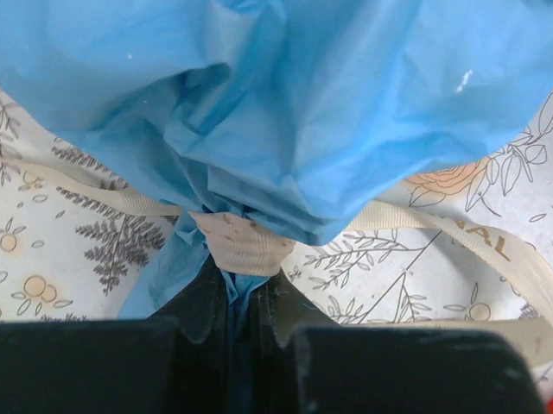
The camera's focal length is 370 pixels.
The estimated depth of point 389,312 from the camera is 17 cm.
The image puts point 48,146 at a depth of 16 cm.
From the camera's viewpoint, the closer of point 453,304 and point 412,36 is point 412,36.
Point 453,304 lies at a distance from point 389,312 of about 3 cm.
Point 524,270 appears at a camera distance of 15 cm.
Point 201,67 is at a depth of 7 cm.
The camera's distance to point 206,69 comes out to 8 cm.
